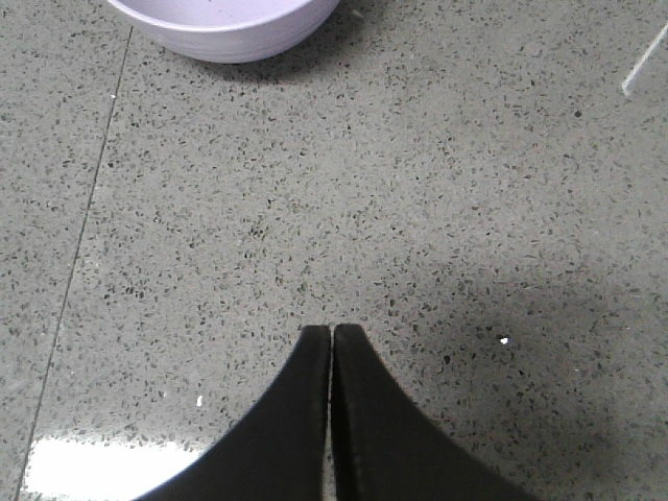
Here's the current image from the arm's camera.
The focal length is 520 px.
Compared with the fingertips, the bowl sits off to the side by 2.0 in left.
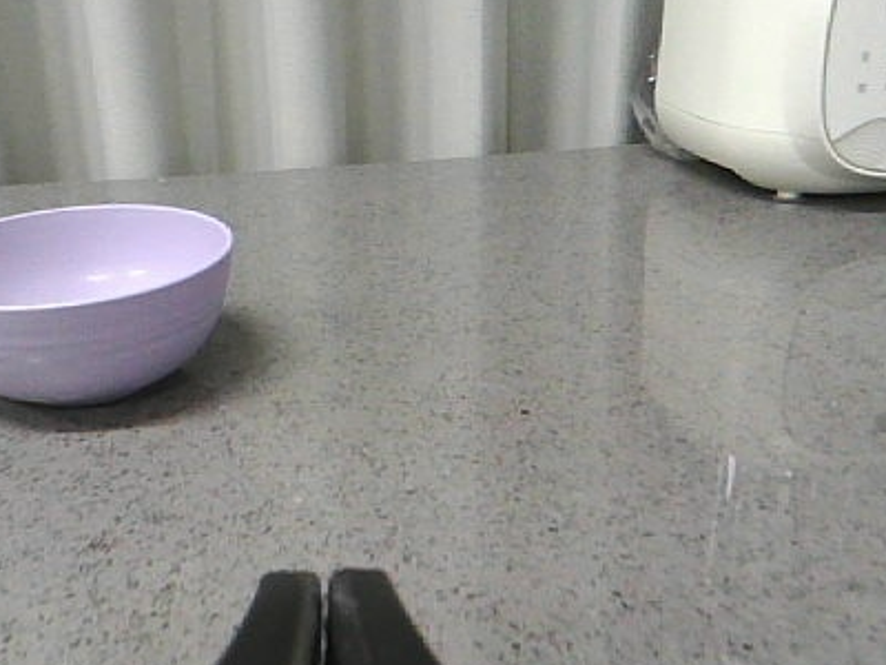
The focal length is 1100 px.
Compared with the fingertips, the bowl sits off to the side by 5.1 in left.
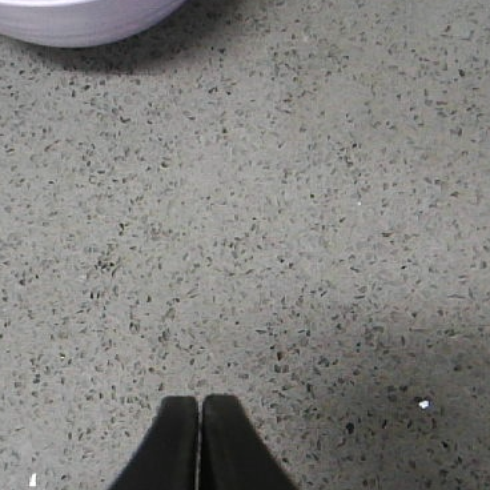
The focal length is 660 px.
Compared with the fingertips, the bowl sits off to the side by 1.9 in left.
